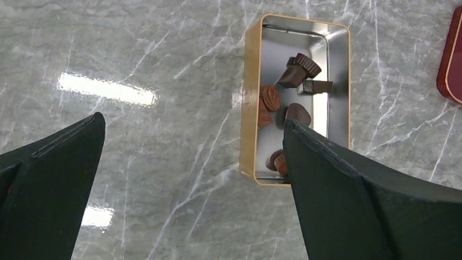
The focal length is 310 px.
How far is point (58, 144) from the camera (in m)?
0.105
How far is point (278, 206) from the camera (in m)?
0.382
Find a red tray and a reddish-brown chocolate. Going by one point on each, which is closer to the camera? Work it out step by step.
Red tray: at (450, 70), depth ≈ 44.9 cm
Reddish-brown chocolate: at (271, 97), depth ≈ 37.9 cm
Depths: 37.9 < 44.9
Closer to the camera: reddish-brown chocolate
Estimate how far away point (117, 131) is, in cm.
35.5
